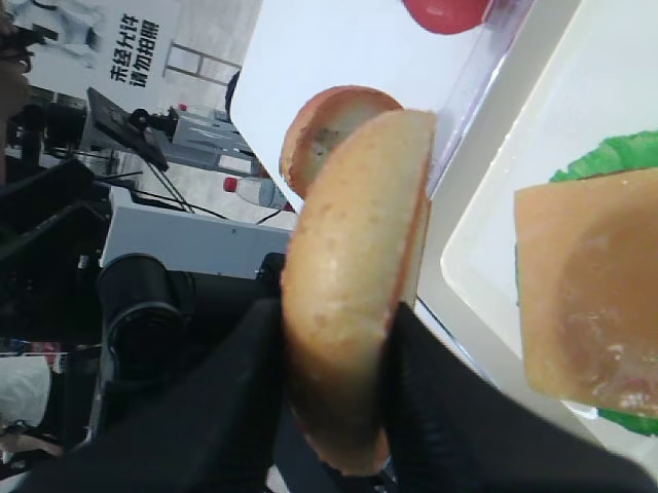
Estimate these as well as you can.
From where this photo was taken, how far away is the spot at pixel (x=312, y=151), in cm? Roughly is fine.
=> 33
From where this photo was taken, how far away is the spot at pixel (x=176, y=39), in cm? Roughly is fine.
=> 312
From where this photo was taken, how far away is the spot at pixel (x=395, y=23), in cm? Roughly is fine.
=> 42
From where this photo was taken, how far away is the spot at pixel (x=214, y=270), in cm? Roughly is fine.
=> 104
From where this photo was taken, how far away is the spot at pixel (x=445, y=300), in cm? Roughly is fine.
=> 32
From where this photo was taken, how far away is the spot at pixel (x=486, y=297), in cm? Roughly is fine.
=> 31
